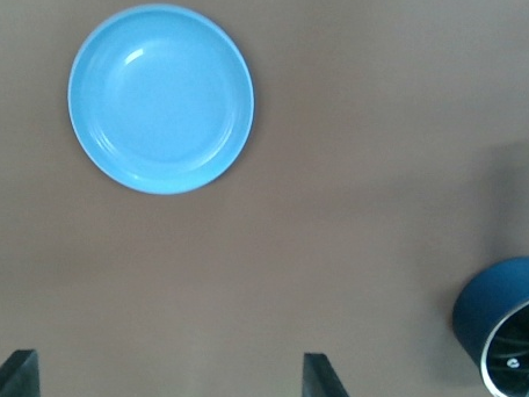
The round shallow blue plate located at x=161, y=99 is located 15 in from the end effector's fingertips.
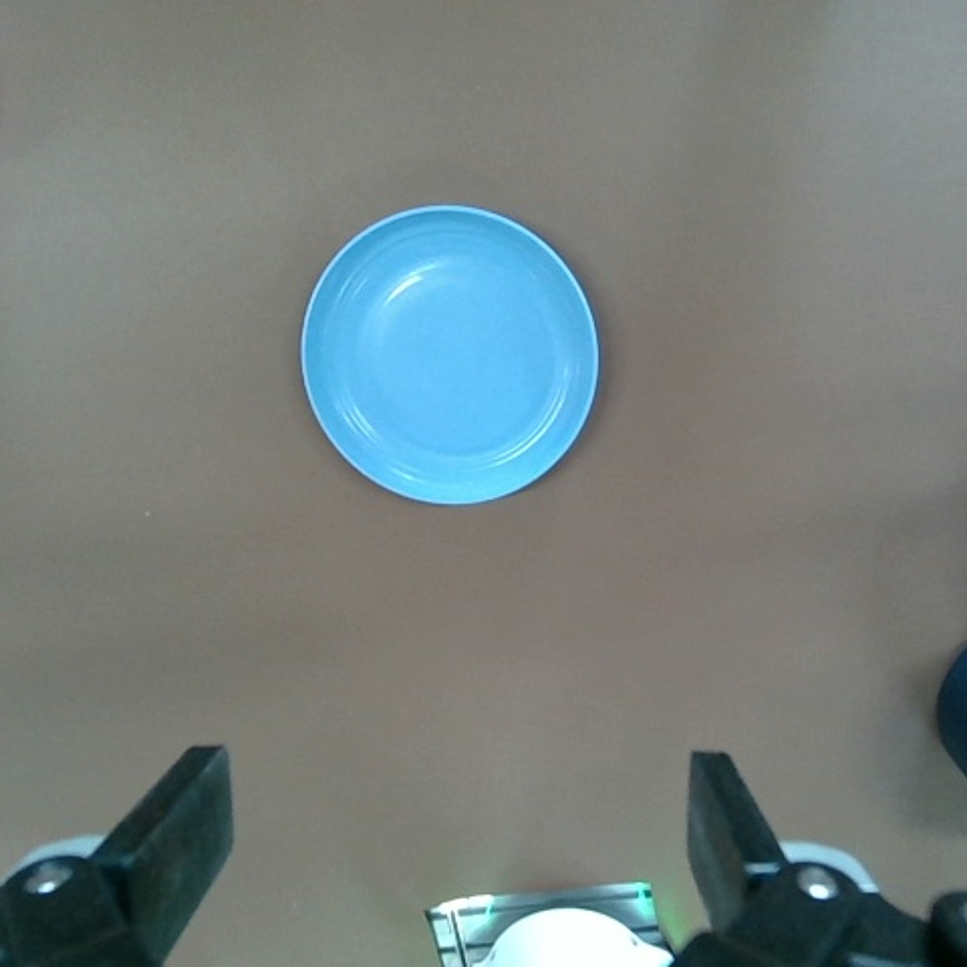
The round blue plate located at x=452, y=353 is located 16 in from the end effector's fingertips.
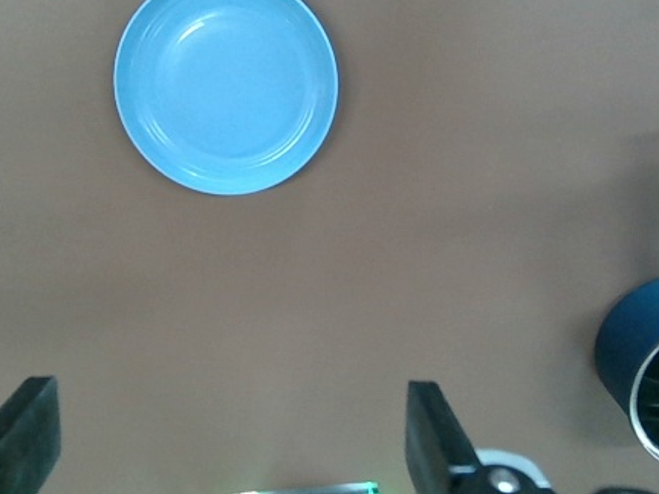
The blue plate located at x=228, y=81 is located 16 in from the end effector's fingertips.
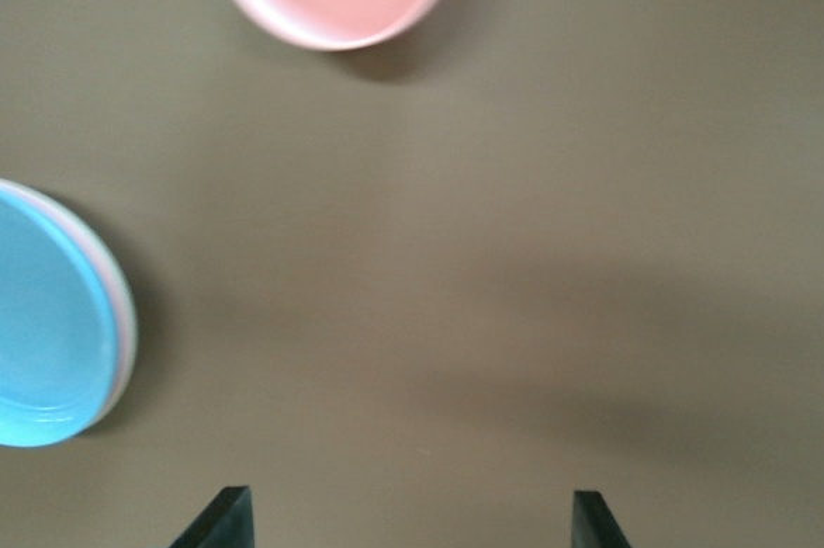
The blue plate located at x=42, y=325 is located 14 in from the end effector's fingertips.
